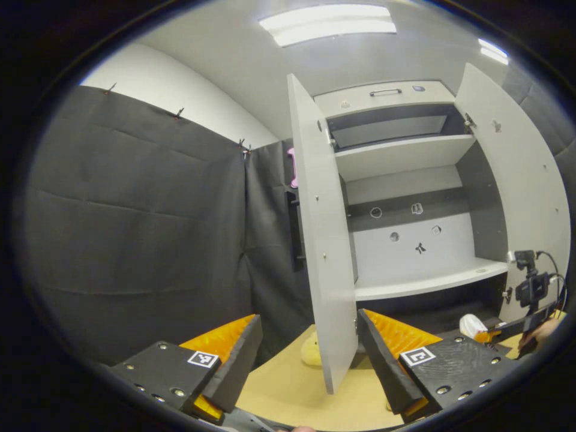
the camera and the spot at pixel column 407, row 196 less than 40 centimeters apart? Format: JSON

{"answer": false}

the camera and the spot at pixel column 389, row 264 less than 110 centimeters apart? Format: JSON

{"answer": true}

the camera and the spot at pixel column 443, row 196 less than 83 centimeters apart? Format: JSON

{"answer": true}

